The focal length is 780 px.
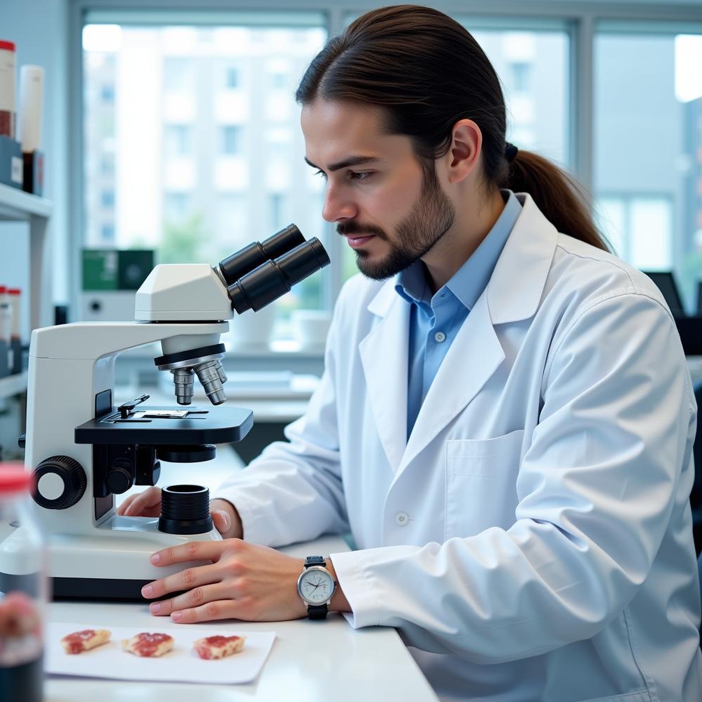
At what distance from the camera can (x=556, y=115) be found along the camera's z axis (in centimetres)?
347

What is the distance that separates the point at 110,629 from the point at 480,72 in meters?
0.96

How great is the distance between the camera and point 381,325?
1.38 metres

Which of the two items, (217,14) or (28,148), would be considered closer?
(28,148)

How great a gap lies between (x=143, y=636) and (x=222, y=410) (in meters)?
0.35

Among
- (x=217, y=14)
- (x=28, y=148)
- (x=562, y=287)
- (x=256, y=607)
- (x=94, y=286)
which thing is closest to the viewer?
(x=256, y=607)

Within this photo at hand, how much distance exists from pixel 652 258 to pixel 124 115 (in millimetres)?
2393

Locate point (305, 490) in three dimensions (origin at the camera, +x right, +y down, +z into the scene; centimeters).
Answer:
(-8, 23, 131)

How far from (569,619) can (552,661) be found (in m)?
0.18

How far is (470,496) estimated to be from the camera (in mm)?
1119

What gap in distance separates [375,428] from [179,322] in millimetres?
450

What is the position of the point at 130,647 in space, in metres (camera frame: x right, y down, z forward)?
(-0.22, 0.30, 0.79)

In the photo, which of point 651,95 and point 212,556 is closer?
point 212,556

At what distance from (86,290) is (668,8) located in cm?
271

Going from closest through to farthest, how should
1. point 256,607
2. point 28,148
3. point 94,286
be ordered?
point 256,607, point 28,148, point 94,286

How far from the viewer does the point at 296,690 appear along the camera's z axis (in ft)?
2.40

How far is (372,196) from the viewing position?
3.89ft

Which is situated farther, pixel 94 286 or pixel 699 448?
pixel 94 286

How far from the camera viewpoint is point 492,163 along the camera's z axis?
1.32 m

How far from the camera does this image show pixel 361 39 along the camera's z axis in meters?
1.20

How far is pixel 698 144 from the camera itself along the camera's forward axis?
139 inches

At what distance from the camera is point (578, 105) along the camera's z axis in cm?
341

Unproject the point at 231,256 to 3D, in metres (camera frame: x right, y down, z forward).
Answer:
(-0.16, -0.12, 1.02)
